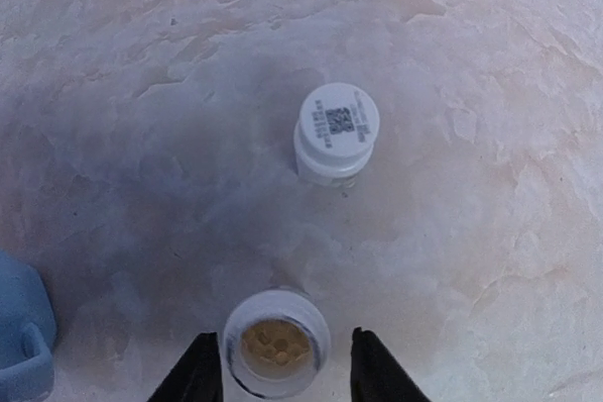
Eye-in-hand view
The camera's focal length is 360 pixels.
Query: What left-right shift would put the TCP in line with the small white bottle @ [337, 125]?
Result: right: 16 millimetres
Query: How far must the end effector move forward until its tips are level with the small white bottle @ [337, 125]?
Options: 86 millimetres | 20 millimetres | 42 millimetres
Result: 42 millimetres
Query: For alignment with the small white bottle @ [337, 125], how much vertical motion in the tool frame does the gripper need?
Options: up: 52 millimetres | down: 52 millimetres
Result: up: 52 millimetres
